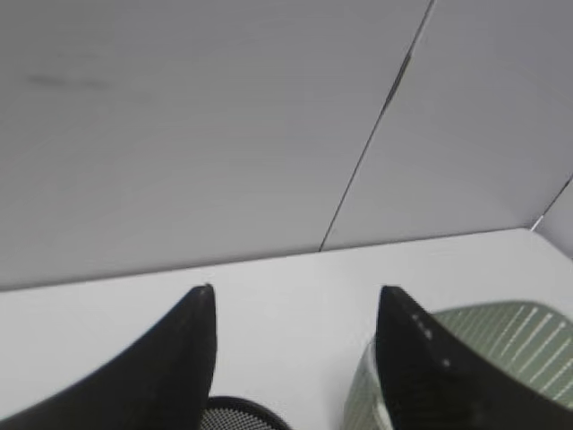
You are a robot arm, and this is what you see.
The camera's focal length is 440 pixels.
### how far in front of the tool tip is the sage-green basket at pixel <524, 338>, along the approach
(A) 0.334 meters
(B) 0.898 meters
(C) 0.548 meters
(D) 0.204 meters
D

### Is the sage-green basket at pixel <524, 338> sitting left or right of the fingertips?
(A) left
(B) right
B

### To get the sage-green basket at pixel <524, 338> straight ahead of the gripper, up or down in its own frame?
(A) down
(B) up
A

